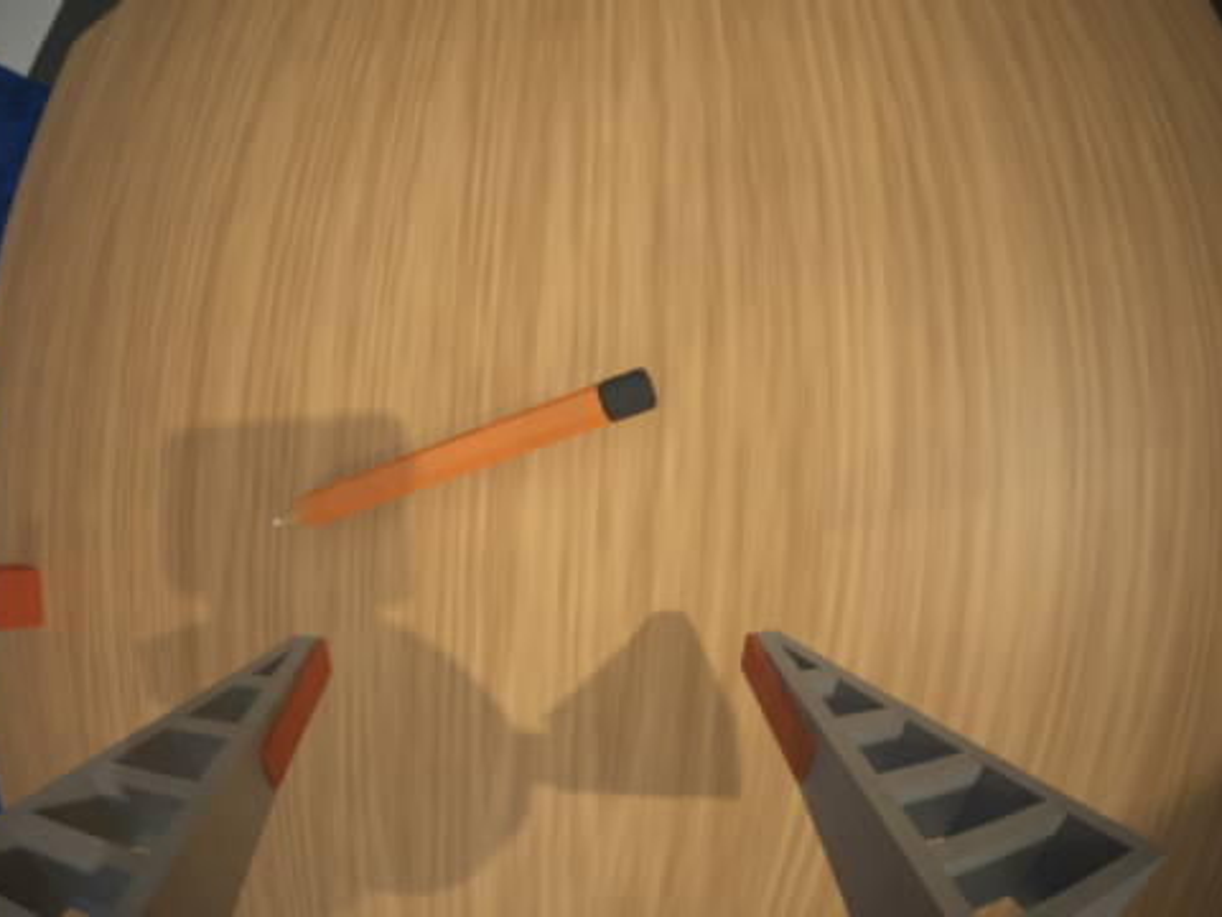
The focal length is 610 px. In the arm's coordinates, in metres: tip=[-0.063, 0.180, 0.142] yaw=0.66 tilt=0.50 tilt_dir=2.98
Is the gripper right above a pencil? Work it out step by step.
Pencil: at (479, 447)
Where the gripper would land: (596, 616)
Offset right in the image: about -0.025 m
Offset up in the image: about 0.041 m
Image right, in the arm's axes = (cos(yaw), sin(yaw)) = (cos(0.66), sin(0.66)) = (0.790, 0.613)
Image up, in the arm's axes = (-sin(yaw), cos(yaw)) = (-0.613, 0.790)
Move = offset right * image right + offset up * image up = -0.025 * (0.790, 0.613) + 0.041 * (-0.613, 0.790) = (-0.045, 0.017) m
Target = tip + move = (-0.063, 0.180) + (-0.045, 0.017) = (-0.108, 0.197) m
Length of the move = sqrt((-0.045)^2 + 0.017^2) = 0.048 m
Lined up (within 0.02 m)? 0.048 >= 0.02, so no
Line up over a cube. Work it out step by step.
Cube: at (11, 597)
Where the gripper would land: (596, 616)
Offset right in the image: about -0.293 m
Offset up in the image: about -0.024 m (as if seen from straight overhead; perspective puts the point's pixel above the landing spot)
Image right, in the arm's axes = (cos(yaw), sin(yaw)) = (cos(0.66), sin(0.66)) = (0.790, 0.613)
Image up, in the arm's axes = (-sin(yaw), cos(yaw)) = (-0.613, 0.790)
Move = offset right * image right + offset up * image up = -0.293 * (0.790, 0.613) + (-0.024) * (-0.613, 0.790) = (-0.217, -0.199) m
Target = tip + move = (-0.063, 0.180) + (-0.217, -0.199) = (-0.280, -0.019) m
Length of the move = sqrt((-0.217)^2 + (-0.199)^2) = 0.294 m
Lined up to begin with (within 0.02 m)? 0.294 >= 0.02, so no
